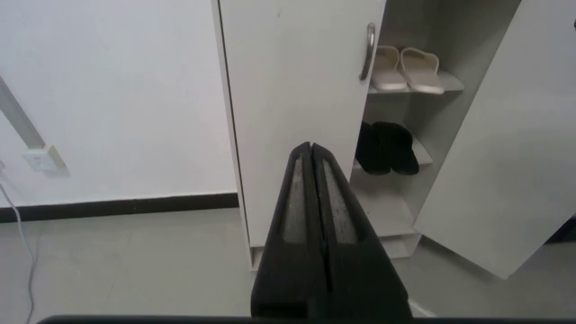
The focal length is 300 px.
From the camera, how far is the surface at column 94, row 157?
It's 0.796 meters away.

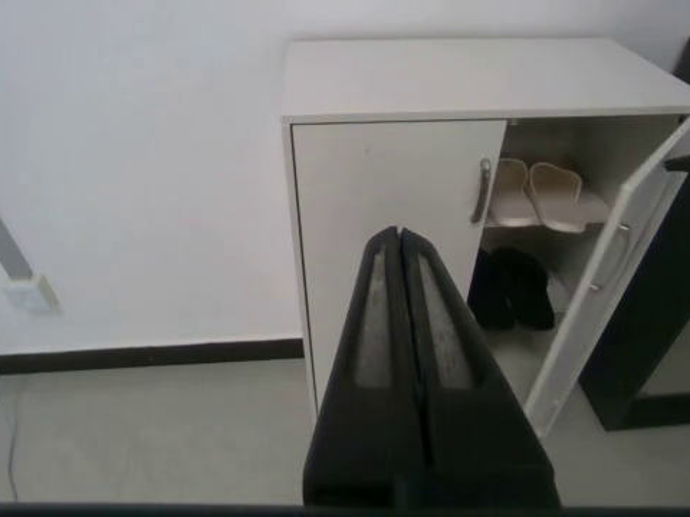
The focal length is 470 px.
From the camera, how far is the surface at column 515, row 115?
It's 0.465 meters away.

